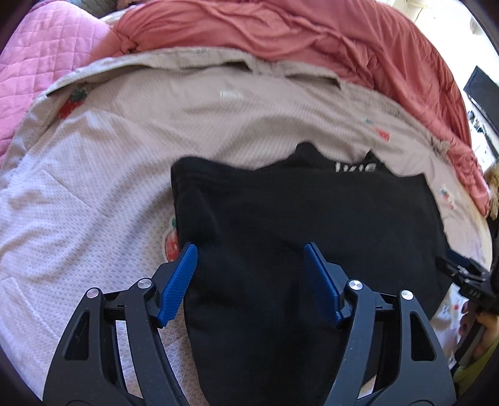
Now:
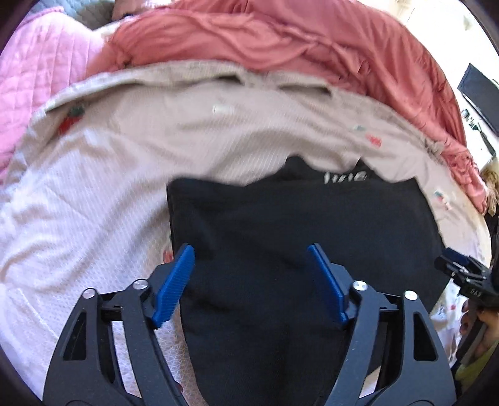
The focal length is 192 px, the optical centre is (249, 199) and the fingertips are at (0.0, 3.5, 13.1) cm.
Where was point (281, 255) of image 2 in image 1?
[291, 245]
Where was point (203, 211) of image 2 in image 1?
[210, 195]
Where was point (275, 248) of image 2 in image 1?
[285, 237]
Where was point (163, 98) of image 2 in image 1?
[169, 82]
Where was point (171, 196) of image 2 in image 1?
[176, 178]
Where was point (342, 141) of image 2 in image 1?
[352, 132]
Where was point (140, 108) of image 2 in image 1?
[144, 91]
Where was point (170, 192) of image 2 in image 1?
[176, 174]
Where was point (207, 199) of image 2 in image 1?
[214, 183]
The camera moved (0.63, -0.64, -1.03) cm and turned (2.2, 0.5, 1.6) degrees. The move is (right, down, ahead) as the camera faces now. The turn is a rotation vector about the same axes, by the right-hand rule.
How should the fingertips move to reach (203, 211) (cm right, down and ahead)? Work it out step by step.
In image 1: (210, 195)
Lens distortion: small
Without the rotation = (210, 195) rotated by (-2.2, -0.5, -1.6) degrees = (208, 203)
Parallax in y = 203 - 211 = -8 px, too small to triangulate
Estimated depth ≈ 15.0 cm
Right of the camera = (x - centre x) * depth / focal length = (203 - 249) * 15.0 / 192 = -3.6 cm
Down from the camera = (y - centre y) * depth / focal length = (211 - 199) * 15.0 / 192 = 0.9 cm
Offset = (right, down, depth) - fingertips = (-3.6, 0.9, 15.0) - (0.0, 3.5, 13.1) = (-3.6, -2.6, 1.9) cm
Would closing now pinch that exact spot? no
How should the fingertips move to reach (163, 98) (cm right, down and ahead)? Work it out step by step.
In image 1: (169, 82)
Lens distortion: too large to triangulate
Estimated depth ≈ 25.2 cm
Right of the camera ≈ -13.5 cm
Down from the camera ≈ -15.9 cm
Offset = (right, down, depth) - fingertips = (-13.5, -15.9, 25.2) - (0.0, 3.5, 13.1) = (-13.5, -19.4, 12.1) cm
Would closing now pinch that exact spot? no
